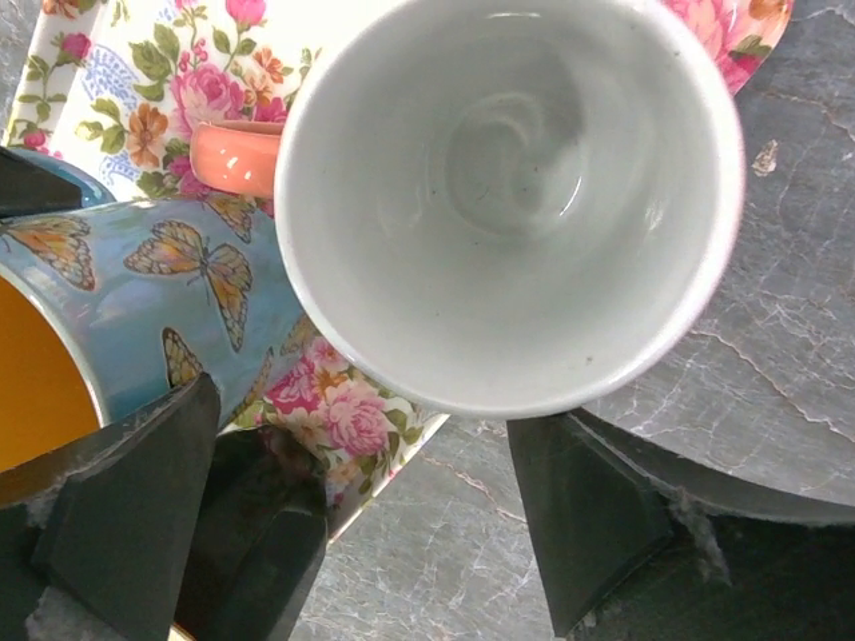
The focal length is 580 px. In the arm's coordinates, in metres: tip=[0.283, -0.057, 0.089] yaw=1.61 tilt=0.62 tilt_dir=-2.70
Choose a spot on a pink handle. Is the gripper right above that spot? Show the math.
Pink handle: pixel (237, 143)
Spot straight below the gripper: (419, 301)
Gap right in the image ≈ -0.028 m
Gap up in the image ≈ 0.060 m
Image right, in the arm's axes = (cos(yaw), sin(yaw)) = (cos(1.61), sin(1.61)) = (-0.039, 0.999)
Image up, in the arm's axes = (-sin(yaw), cos(yaw)) = (-0.999, -0.039)
Move = gap right × image right + gap up × image up = -0.028 × (-0.039, 0.999) + 0.060 × (-0.999, -0.039) = (-0.059, -0.030) m
New position = tip + move = (0.283, -0.057) + (-0.059, -0.030) = (0.224, -0.087) m
Length of the move = √((-0.059)² + (-0.030)²) = 0.066 m
Lined up (within 0.02 m)? 0.066 ≥ 0.02, so no
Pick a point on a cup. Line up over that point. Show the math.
Cup: pixel (67, 303)
Spot straight below the gripper: (419, 301)
Gap right in the image ≈ -0.055 m
Gap up in the image ≈ 0.028 m
Image right, in the arm's axes = (cos(yaw), sin(yaw)) = (cos(1.61), sin(1.61)) = (-0.039, 0.999)
Image up, in the arm's axes = (-sin(yaw), cos(yaw)) = (-0.999, -0.039)
Move = gap right × image right + gap up × image up = -0.055 × (-0.039, 0.999) + 0.028 × (-0.999, -0.039) = (-0.026, -0.056) m
New position = tip + move = (0.283, -0.057) + (-0.026, -0.056) = (0.257, -0.113) m
Length of the move = √((-0.026)² + (-0.056)²) = 0.062 m
Lined up to begin with (within 0.02 m)? 0.062 ≥ 0.02, so no
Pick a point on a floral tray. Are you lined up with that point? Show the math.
Floral tray: pixel (146, 67)
Spot straight below the gripper: (419, 301)
Gap right in the image ≈ -0.111 m
Gap up in the image ≈ 0.087 m
Image right, in the arm's axes = (cos(yaw), sin(yaw)) = (cos(1.61), sin(1.61)) = (-0.039, 0.999)
Image up, in the arm's axes = (-sin(yaw), cos(yaw)) = (-0.999, -0.039)
Move = gap right × image right + gap up × image up = -0.111 × (-0.039, 0.999) + 0.087 × (-0.999, -0.039) = (-0.083, -0.114) m
New position = tip + move = (0.283, -0.057) + (-0.083, -0.114) = (0.200, -0.171) m
Length of the move = √((-0.083)² + (-0.114)²) = 0.141 m
Lined up (within 0.02 m)? 0.141 ≥ 0.02, so no
